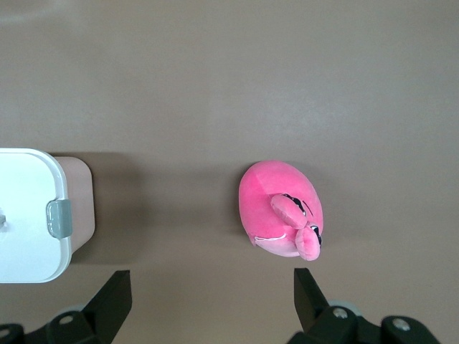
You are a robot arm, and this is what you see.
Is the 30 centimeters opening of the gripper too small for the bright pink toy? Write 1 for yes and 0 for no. 0
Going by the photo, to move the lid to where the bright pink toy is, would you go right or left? right
